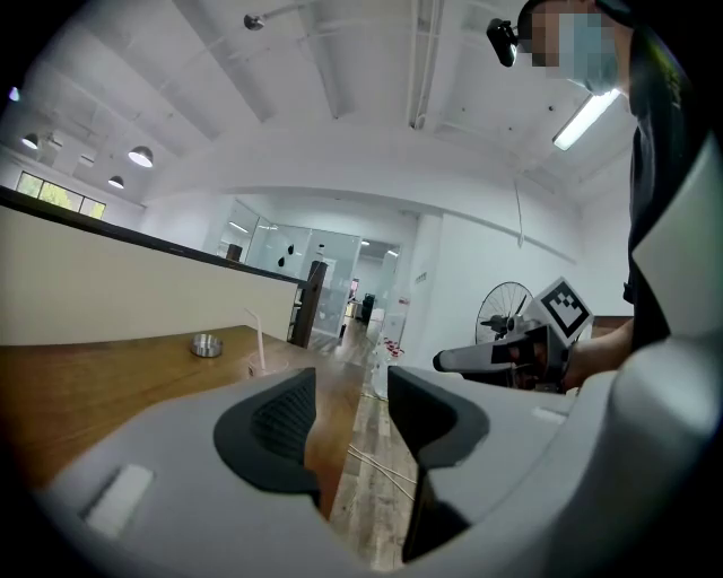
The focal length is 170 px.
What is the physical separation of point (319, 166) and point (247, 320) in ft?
6.956

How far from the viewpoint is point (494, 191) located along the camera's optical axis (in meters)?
1.648

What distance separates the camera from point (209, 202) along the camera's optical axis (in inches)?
94.44

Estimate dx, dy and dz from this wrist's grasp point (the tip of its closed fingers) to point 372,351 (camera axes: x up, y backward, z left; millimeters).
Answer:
(-1245, -3160, -261)

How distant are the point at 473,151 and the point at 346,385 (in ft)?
9.786

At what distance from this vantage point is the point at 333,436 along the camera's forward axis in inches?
10.42

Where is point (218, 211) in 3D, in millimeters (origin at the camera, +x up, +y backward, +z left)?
(1431, -2544, 2658)

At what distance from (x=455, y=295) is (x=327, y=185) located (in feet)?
6.436

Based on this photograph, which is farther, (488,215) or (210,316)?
(488,215)

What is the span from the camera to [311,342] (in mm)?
2951

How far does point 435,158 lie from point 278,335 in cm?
260.6

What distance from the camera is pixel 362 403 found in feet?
4.937

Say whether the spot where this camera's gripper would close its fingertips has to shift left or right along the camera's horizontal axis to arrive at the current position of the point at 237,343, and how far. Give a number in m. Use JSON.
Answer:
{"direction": "left", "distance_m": 0.444}

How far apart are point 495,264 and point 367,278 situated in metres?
3.405

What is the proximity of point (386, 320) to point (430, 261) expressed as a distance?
1234mm

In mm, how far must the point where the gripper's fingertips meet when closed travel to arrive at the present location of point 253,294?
866

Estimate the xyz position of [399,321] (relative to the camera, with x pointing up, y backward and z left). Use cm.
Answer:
(-56.5, -272.0, -66.5)

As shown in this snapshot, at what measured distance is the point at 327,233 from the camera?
397.7 cm

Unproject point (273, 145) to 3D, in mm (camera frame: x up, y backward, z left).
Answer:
(2288, -2104, 1362)

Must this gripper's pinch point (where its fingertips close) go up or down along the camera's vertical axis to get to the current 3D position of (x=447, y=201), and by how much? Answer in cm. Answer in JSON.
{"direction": "up", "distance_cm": 103.6}

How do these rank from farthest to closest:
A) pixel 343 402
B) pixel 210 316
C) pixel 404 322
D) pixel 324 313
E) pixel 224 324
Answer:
pixel 324 313, pixel 404 322, pixel 224 324, pixel 210 316, pixel 343 402

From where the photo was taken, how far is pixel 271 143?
211.4cm

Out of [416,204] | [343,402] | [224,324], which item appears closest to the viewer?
[343,402]

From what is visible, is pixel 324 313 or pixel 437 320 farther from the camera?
pixel 324 313

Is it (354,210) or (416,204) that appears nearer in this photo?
(416,204)

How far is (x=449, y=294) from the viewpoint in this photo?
1.667 meters

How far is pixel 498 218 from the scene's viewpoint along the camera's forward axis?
1.617 meters
